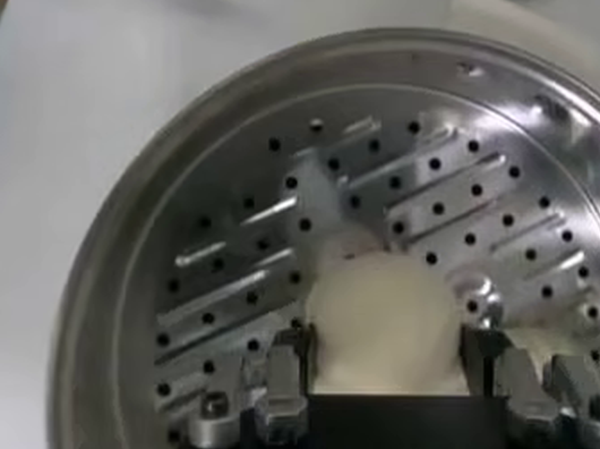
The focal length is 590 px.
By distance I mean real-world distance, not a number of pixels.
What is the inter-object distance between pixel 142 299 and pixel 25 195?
208mm

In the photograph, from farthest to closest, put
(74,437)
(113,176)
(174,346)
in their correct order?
(113,176), (174,346), (74,437)

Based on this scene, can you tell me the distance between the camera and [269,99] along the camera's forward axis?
0.29 metres

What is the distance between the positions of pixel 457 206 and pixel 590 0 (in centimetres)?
30.3

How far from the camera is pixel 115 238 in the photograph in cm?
25.0

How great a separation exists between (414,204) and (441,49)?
0.10 meters

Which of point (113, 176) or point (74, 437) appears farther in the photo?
point (113, 176)

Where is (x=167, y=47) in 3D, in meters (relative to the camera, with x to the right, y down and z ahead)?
(-0.104, -0.141, 0.472)

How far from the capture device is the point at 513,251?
323 millimetres

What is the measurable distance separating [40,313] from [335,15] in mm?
325

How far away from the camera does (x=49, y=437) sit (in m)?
0.24

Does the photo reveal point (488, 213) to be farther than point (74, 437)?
Yes

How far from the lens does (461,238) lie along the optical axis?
1.057 ft

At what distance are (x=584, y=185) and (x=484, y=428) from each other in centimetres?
21.2

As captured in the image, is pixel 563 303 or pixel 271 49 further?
pixel 271 49

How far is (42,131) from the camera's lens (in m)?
0.46

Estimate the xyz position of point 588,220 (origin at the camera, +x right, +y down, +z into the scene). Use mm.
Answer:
(165, -2, 320)

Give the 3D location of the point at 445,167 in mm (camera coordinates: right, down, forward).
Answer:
(82, -32, 324)

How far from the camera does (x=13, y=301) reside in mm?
453

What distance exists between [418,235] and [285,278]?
0.08 metres

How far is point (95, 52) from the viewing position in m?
0.47

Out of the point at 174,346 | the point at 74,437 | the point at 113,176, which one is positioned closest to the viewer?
the point at 74,437

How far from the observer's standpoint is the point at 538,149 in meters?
0.32
